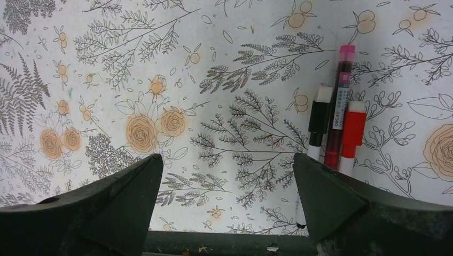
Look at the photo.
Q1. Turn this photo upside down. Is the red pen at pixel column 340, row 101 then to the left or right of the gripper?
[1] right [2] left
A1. 2

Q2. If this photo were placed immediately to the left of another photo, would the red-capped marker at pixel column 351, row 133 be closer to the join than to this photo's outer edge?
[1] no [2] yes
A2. 2

